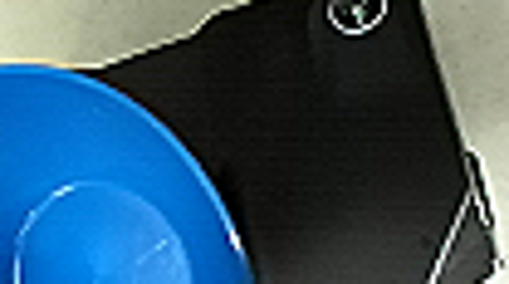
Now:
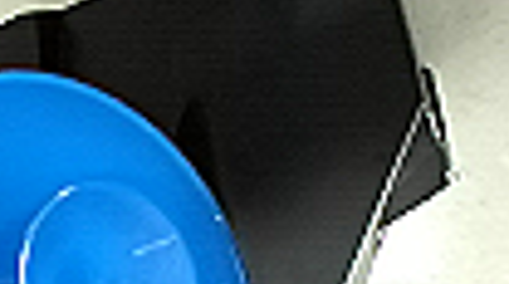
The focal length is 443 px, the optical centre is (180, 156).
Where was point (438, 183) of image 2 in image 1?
[486, 271]
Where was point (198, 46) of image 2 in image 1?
[233, 115]
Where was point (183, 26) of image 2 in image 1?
[218, 95]
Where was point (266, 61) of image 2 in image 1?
[303, 134]
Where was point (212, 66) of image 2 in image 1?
[247, 135]
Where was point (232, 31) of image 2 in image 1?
[268, 103]
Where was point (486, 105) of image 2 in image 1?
out of view
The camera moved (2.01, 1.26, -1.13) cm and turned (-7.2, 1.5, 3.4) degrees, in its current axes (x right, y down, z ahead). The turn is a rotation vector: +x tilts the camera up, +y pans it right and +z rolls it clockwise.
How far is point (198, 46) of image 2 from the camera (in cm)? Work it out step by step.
In image 1: (233, 115)
Lens distortion: small
Corrected for the turn = (233, 115) rotated by (7.2, -1.5, -3.4) degrees = (218, 55)
Disparity in x = 218 − 198 = 20 px
Pixels from centre = 218 − 180 = 38 px
Depth = (focal length × move right − pixels from centre × move ahead) ÷ disparity = (443 × 2.01 − 38 × (-1.13)) ÷ 20 = (890.43 − (-42.94)) ÷ 20 = 933.37 ÷ 20 = 46.7 cm
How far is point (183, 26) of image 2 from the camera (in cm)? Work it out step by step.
In image 1: (218, 95)
Lens distortion: small
Corrected for the turn = (218, 95) rotated by (7.2, -1.5, -3.4) degrees = (202, 35)
Disparity in x = 202 − 183 = 19 px
Pixels from centre = 202 − 180 = 22 px
Depth = (focal length × move right − pixels from centre × move ahead) ÷ disparity = (443 × 2.01 − 22 × (-1.13)) ÷ 19 = (890.43 − (-24.86)) ÷ 19 = 915.29 ÷ 19 = 48.2 cm
